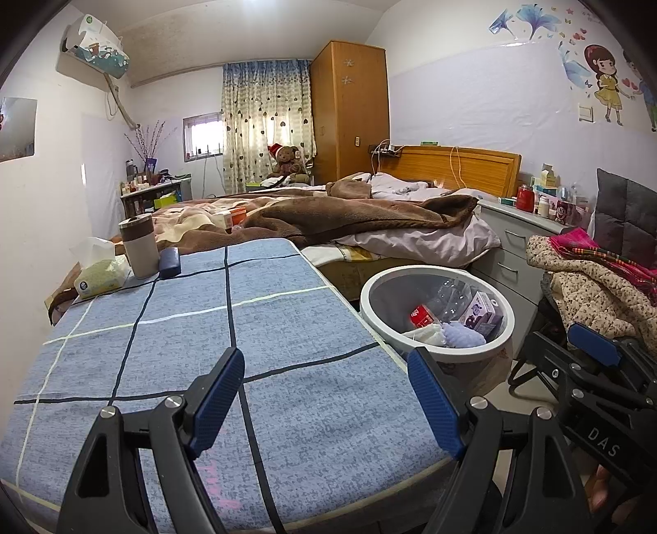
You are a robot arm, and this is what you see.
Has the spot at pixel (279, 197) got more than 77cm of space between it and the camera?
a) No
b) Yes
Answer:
b) Yes
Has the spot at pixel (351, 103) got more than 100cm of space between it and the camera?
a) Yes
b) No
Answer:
a) Yes
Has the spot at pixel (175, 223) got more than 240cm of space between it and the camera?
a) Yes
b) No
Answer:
b) No
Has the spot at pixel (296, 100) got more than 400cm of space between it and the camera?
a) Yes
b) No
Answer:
b) No
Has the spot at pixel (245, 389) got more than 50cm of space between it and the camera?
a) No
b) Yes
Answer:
a) No
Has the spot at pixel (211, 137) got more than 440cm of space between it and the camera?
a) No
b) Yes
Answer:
a) No
